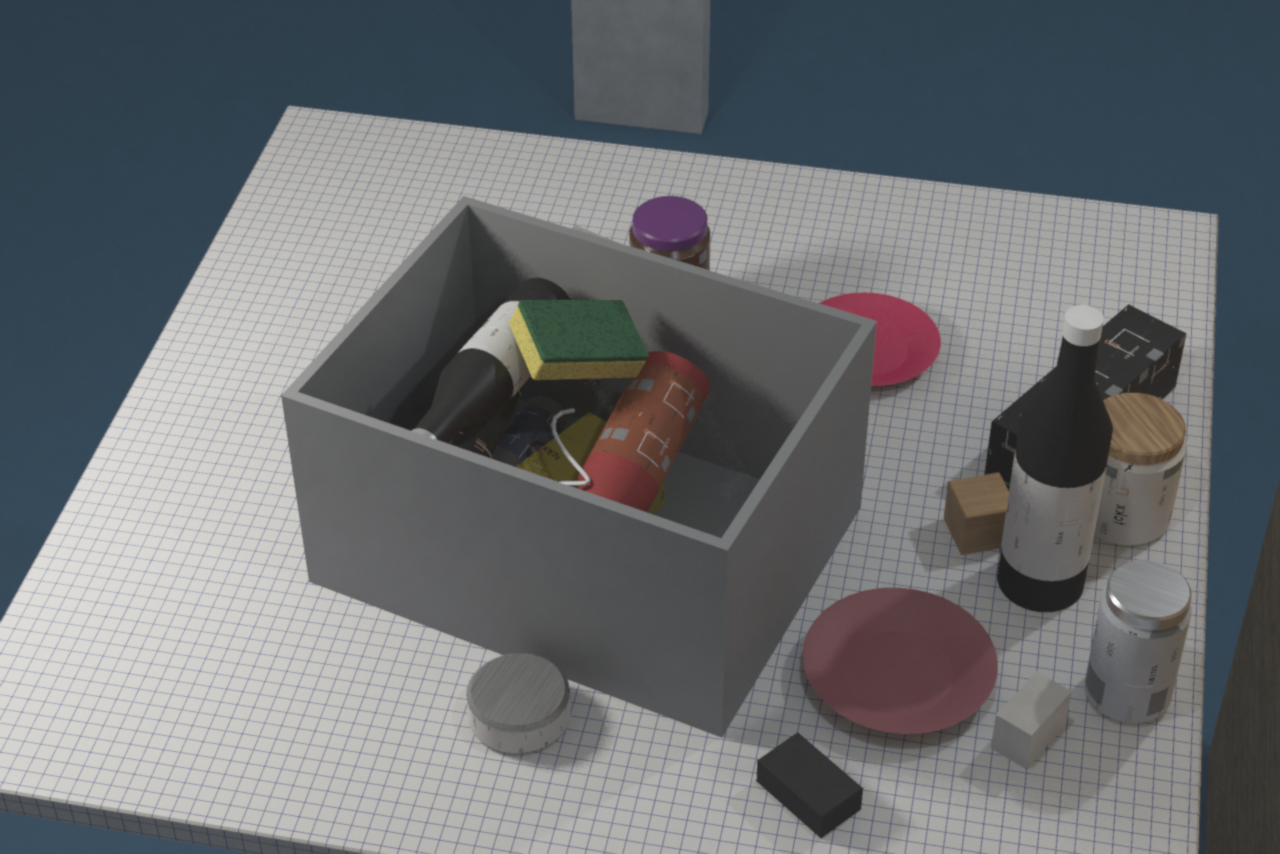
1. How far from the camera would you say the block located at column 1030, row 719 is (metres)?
around 1.83 metres
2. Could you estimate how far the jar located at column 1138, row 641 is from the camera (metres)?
around 1.81 metres
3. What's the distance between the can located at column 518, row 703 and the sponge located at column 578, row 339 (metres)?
around 0.32 metres
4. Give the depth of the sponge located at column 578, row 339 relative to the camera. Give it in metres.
around 1.94 metres
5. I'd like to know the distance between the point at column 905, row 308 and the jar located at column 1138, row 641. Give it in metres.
around 0.54 metres
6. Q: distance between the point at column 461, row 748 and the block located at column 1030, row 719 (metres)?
around 0.46 metres
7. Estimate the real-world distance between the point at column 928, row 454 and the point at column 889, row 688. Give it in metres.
around 0.30 metres
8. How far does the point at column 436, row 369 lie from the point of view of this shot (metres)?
around 2.09 metres
